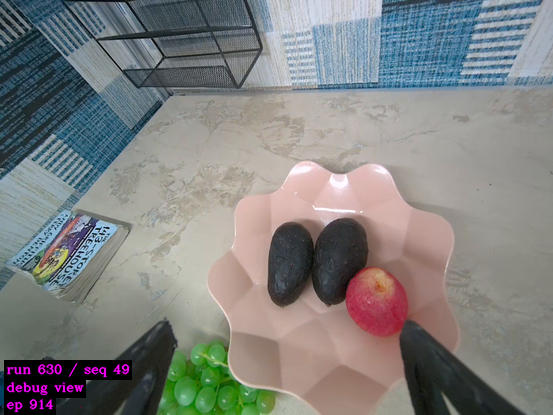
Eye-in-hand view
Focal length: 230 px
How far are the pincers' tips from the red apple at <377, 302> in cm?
14.0 cm

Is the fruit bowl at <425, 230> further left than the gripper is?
no

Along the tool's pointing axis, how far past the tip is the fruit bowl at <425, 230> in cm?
14.0 cm

